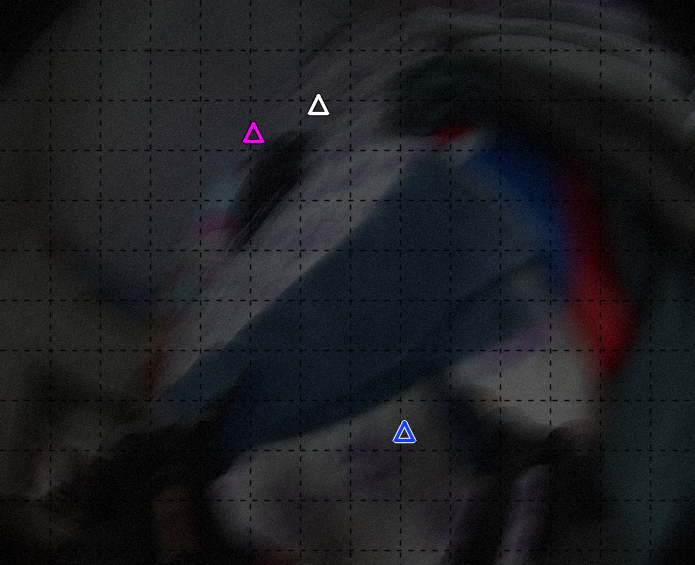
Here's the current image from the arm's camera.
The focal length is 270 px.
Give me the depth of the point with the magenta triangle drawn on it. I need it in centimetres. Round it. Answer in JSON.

{"value_cm": 71}

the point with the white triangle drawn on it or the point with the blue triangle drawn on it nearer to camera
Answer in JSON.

{"value": "point with the blue triangle drawn on it"}

